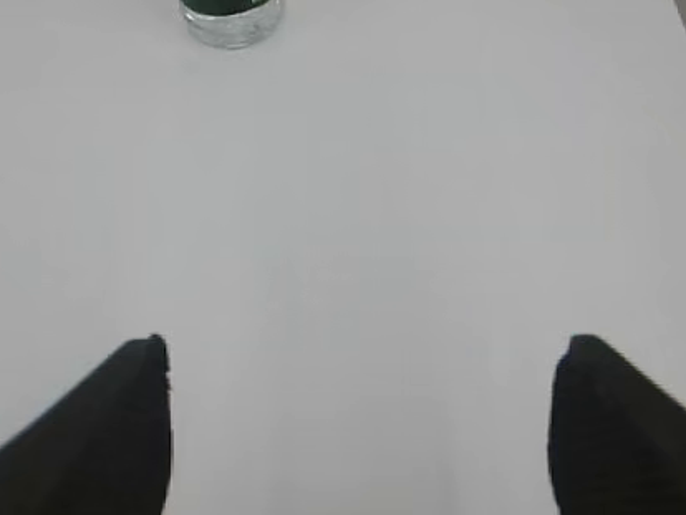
Q1. distance from camera to the spot at (5, 411)? [cm] Roughly is fine. Don't use digits.
A1. thirty-five centimetres

Q2. The spot at (416, 254) — depth? [cm] Roughly is fine. Don't use digits.
A2. thirty-nine centimetres

Q3. does the spot at (231, 366) sit further than 20 centimetres away from the lens
(yes/no)
A3. yes

